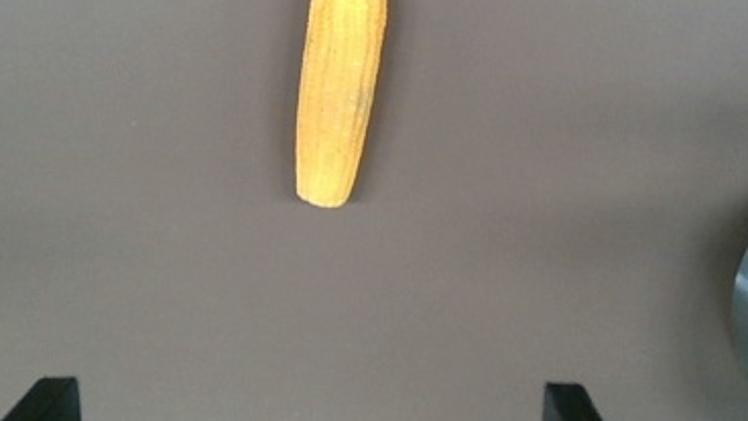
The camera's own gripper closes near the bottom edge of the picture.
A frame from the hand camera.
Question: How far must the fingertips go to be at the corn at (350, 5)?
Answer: The gap from the gripper tips to the corn at (350, 5) is around 0.354 m.

